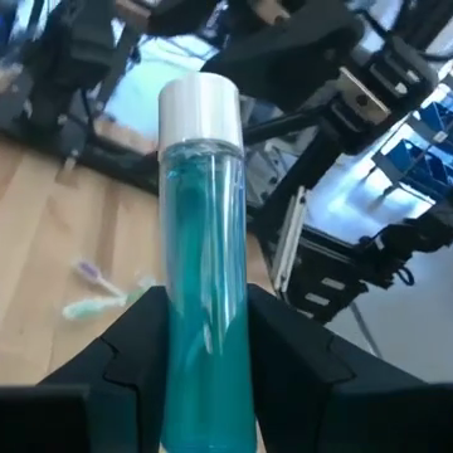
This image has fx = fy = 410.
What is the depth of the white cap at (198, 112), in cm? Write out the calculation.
Physical span ≈ 2.2 cm
Edges: (159, 116), (239, 109)
Apparent span = sqrt((239 - 159)^2 + (116 - 109)^2) = 80 px
Distance from the camera = focal length * physical span / apparent span = 410 * 2.2 / 80 = 11.3 cm
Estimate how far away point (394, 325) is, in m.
2.467
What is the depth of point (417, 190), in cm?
403.6
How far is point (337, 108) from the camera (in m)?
0.231
